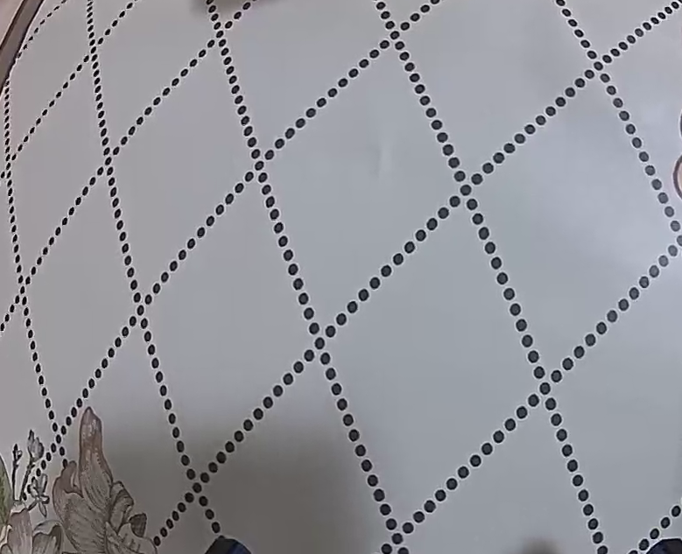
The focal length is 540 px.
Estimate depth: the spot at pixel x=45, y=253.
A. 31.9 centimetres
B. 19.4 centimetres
B
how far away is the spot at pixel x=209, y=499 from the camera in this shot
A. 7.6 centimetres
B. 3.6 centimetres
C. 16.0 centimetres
C
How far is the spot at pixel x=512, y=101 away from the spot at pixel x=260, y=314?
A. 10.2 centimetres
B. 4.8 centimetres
A
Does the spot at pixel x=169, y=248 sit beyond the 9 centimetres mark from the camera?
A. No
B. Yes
B
